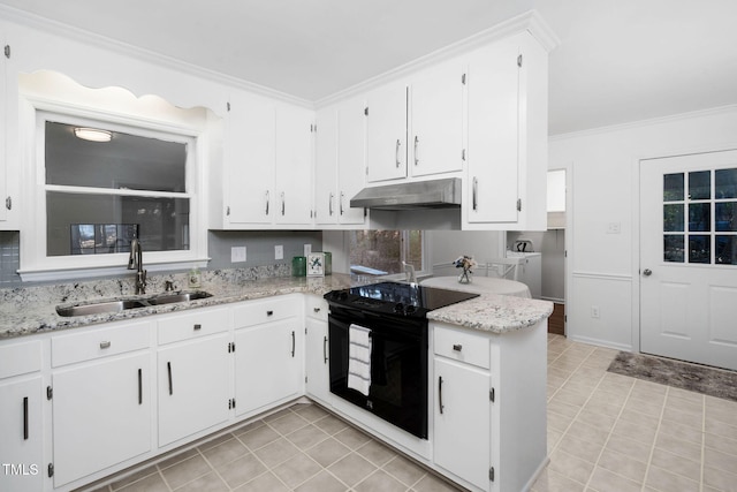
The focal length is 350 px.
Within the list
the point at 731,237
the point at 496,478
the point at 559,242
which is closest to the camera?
the point at 496,478

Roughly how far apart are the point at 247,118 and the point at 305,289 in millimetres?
1406

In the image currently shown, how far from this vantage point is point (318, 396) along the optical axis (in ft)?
8.58

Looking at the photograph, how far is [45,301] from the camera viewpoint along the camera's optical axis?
211 cm

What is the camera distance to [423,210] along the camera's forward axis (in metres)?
2.83

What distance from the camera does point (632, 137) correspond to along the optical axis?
3.77 m

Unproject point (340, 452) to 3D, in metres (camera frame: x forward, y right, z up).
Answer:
(2.15, -0.17, -1.25)

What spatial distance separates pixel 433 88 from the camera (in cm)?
229

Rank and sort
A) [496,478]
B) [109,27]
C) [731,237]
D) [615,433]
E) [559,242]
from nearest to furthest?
[496,478]
[109,27]
[615,433]
[731,237]
[559,242]

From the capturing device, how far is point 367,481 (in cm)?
191

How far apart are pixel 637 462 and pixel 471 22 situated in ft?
8.72

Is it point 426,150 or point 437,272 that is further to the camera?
point 437,272

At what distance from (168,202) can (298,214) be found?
3.29 feet

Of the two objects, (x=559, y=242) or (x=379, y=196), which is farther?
(x=559, y=242)

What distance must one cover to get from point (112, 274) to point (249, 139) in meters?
1.35

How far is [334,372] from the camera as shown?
8.02ft

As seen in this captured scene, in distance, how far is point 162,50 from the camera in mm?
2207

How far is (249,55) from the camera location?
90.2 inches

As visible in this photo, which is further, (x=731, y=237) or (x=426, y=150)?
(x=731, y=237)

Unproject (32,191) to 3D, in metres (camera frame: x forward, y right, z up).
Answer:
(2.14, -2.03, 0.33)

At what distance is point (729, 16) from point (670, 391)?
271cm

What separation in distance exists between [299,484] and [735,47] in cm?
364

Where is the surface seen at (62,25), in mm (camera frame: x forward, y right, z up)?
(1923, -1656, 1192)
